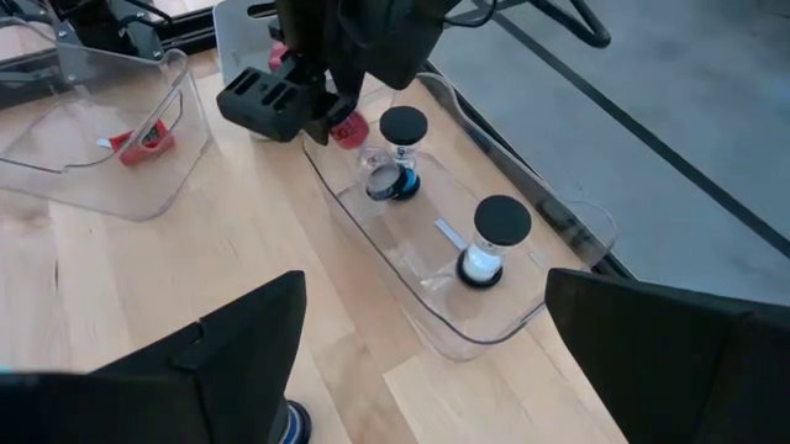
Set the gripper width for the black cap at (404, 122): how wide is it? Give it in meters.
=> 0.045 meters
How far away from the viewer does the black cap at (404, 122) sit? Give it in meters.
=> 0.385 meters
